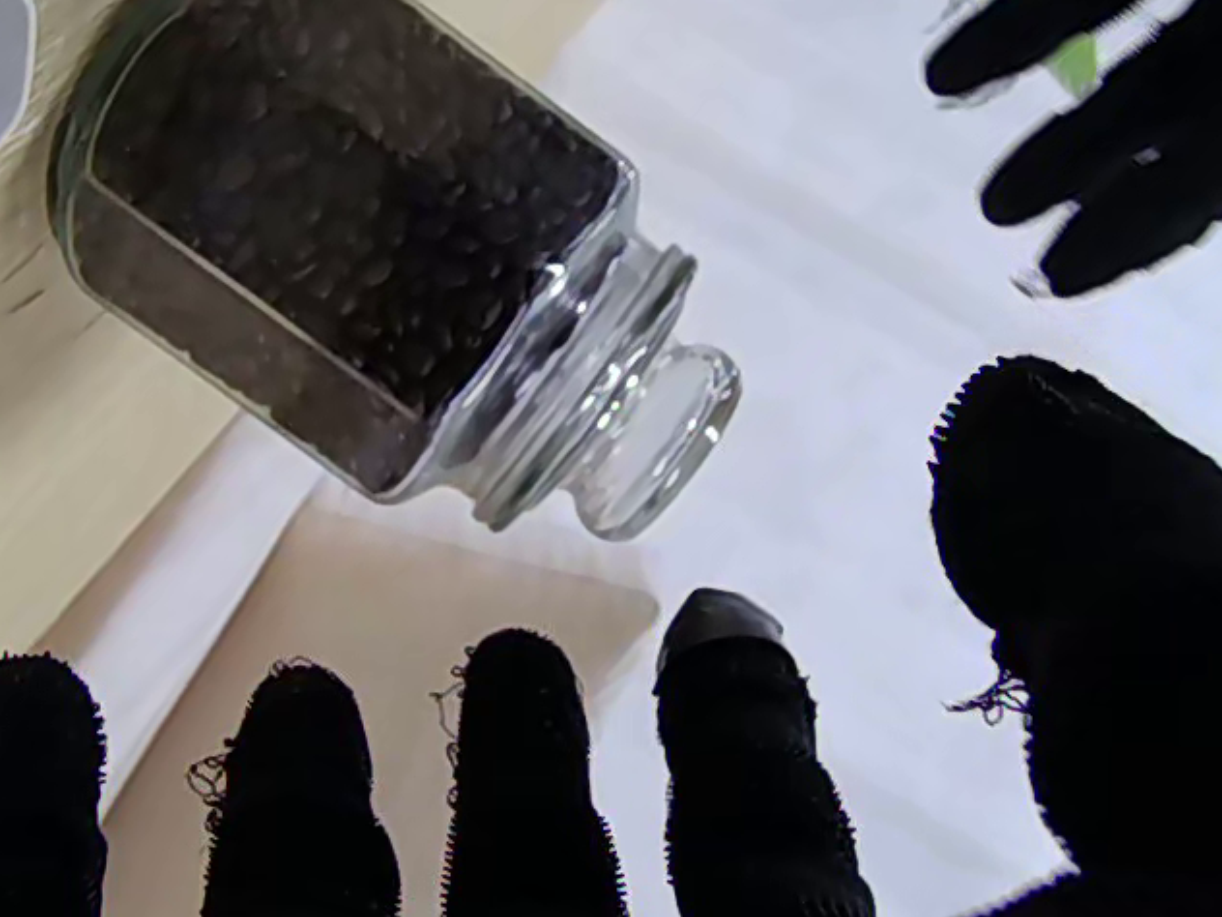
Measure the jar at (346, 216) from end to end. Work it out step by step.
Real size ≈ 18.3 cm
Edge pixels: (98, 35), (696, 473)
Size in pixels = √((696 - 98)² + (473 - 35)²) = 741 px
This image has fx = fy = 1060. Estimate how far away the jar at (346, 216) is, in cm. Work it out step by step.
Distance = focal length × real size / size in pixels = 1060 × 18.3 / 741 = 26.2 cm
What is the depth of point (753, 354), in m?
0.736
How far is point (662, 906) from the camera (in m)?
0.567
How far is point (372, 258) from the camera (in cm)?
24.6
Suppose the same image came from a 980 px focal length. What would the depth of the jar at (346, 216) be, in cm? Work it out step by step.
Distance = focal length × real size / size in pixels = 980 × 18.3 / 741 = 24.2 cm
